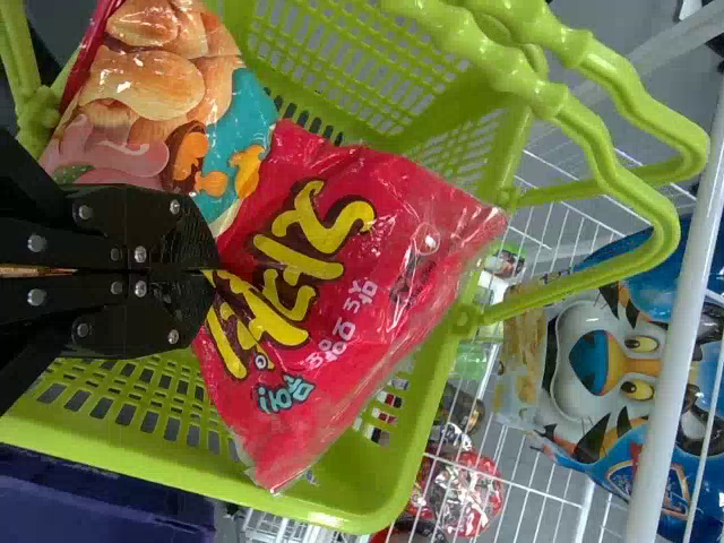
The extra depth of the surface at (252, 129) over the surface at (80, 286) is 10.0 cm.
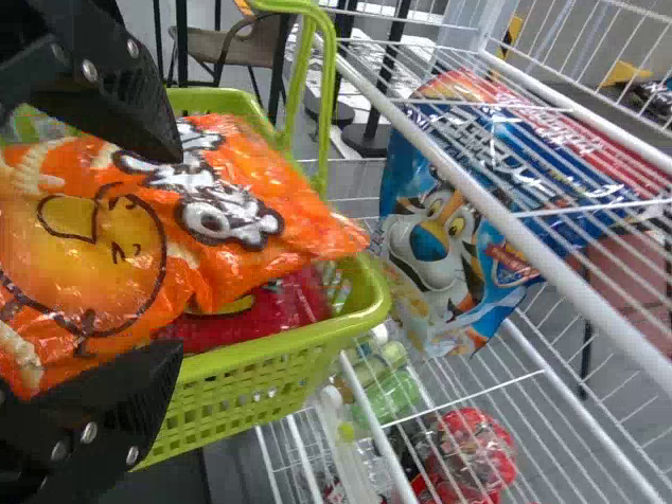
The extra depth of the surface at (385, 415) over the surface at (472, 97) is 18.3 cm.
